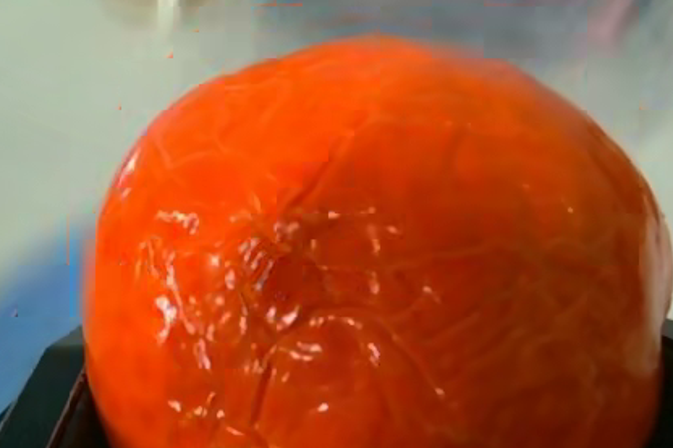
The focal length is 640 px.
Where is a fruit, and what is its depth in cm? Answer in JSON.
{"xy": [374, 316], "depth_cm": 5.8}
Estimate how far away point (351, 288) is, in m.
0.06
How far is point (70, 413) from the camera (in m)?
0.07
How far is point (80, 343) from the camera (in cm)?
7.6
